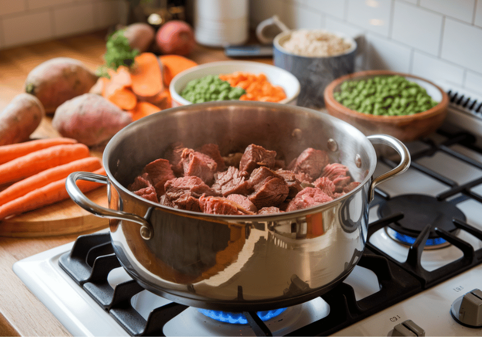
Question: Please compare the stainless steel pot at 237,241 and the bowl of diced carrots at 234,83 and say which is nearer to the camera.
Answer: the stainless steel pot

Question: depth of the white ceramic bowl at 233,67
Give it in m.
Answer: 1.161 m

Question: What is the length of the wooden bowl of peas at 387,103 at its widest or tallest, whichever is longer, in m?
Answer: 0.166 m

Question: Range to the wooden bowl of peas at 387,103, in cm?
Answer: 102.8 cm

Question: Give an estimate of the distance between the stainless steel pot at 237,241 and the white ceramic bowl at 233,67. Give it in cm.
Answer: 50.5 cm

